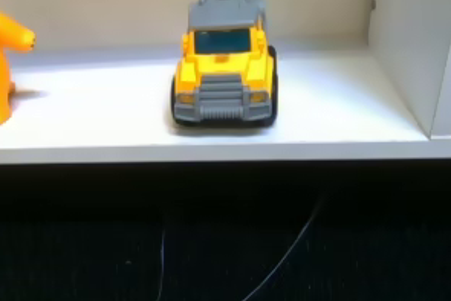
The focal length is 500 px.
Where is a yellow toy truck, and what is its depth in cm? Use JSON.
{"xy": [225, 81], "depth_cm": 28.1}
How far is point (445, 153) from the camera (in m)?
0.28
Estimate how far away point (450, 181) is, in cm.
39.6
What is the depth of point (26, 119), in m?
0.36
